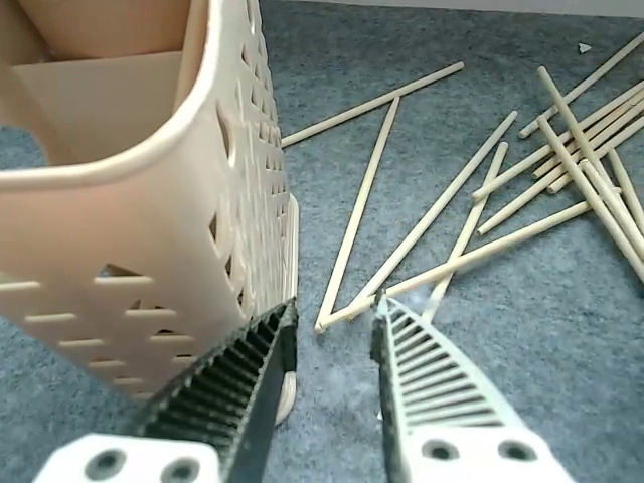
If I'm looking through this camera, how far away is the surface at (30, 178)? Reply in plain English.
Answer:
Measured from the camera, the surface at (30, 178) is 8.3cm away.
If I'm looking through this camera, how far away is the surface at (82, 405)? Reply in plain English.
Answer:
Measured from the camera, the surface at (82, 405) is 21.3cm away.
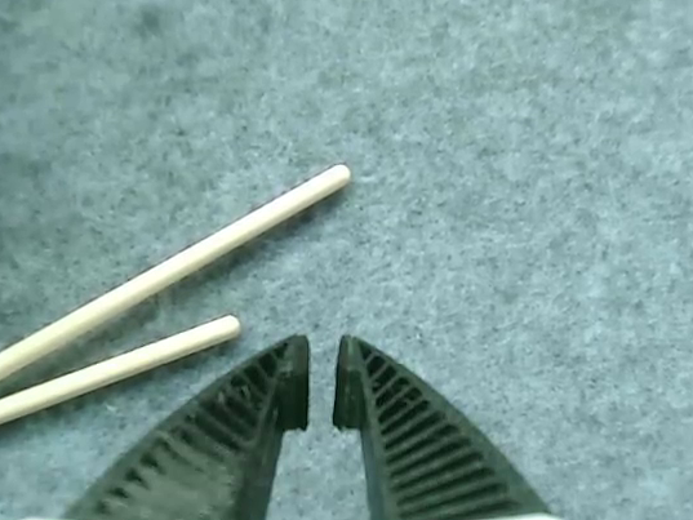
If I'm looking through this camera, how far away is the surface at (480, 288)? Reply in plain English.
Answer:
Measured from the camera, the surface at (480, 288) is 22.4cm away.
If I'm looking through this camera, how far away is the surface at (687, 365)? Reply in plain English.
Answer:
Measured from the camera, the surface at (687, 365) is 22.5cm away.
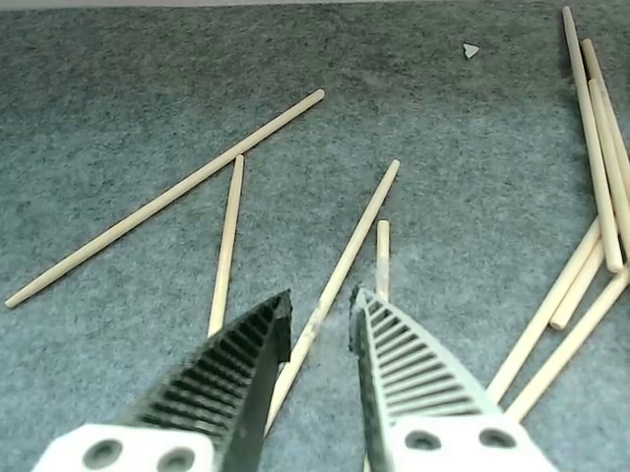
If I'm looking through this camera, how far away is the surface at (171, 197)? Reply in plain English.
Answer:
Measured from the camera, the surface at (171, 197) is 20.6cm away.
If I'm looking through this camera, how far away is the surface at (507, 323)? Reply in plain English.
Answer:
Measured from the camera, the surface at (507, 323) is 18.8cm away.
